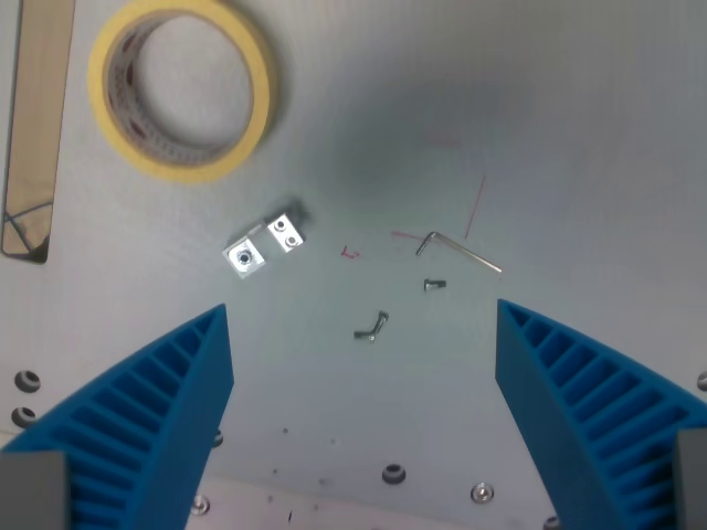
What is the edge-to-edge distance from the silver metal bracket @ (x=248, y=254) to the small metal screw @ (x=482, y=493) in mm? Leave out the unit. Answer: 236
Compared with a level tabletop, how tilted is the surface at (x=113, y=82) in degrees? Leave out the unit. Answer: 87
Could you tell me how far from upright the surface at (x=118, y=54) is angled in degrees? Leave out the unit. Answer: 5
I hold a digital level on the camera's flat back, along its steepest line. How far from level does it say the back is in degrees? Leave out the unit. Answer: 19
